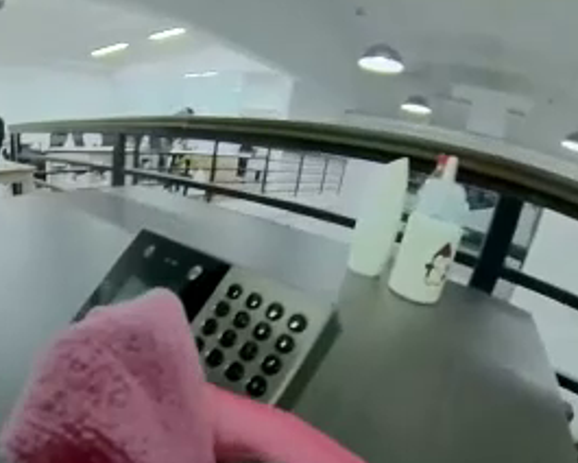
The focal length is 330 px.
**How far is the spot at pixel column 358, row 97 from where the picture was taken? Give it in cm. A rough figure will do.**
694 cm

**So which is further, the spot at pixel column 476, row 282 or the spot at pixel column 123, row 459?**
the spot at pixel column 476, row 282

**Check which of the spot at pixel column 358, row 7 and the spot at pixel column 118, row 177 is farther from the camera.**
the spot at pixel column 358, row 7

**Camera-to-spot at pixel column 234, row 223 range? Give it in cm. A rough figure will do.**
78 cm

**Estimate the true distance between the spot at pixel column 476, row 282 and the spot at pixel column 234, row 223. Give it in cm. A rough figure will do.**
57 cm

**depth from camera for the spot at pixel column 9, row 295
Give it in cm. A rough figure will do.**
27 cm

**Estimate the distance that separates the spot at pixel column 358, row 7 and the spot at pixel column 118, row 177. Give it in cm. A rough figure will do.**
447 cm

